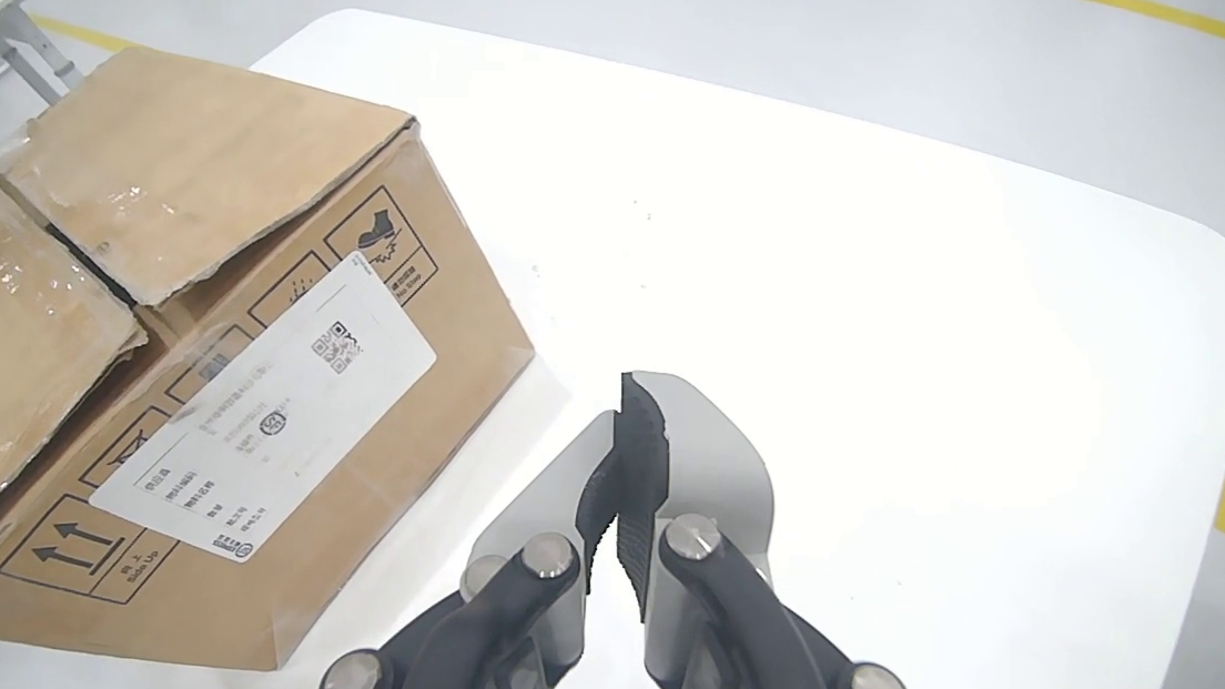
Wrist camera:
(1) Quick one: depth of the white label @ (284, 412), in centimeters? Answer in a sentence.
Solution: The white label @ (284, 412) lies at roughly 22.7 cm from the camera.
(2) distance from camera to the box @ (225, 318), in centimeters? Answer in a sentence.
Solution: Relative to the camera, the box @ (225, 318) sits at a depth of 19.2 cm.
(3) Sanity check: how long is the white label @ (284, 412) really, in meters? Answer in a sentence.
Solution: Judging from the image, the white label @ (284, 412) is about 0.132 m long.
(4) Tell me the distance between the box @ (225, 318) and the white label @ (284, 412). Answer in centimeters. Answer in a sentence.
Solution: distance from the box @ (225, 318) to the white label @ (284, 412) is roughly 4.8 cm
